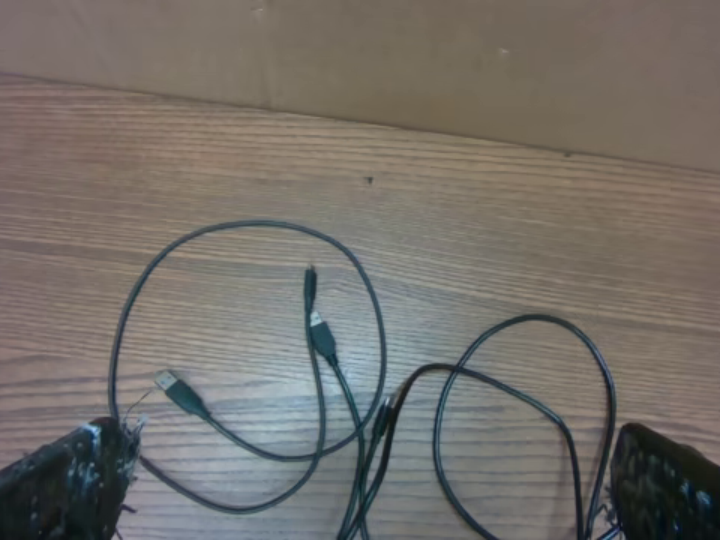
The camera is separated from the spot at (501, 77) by 40.4 centimetres.
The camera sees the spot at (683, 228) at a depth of 45.7 centimetres.
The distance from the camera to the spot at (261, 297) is 41.6 centimetres.
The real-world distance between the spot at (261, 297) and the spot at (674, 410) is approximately 36.2 centimetres.
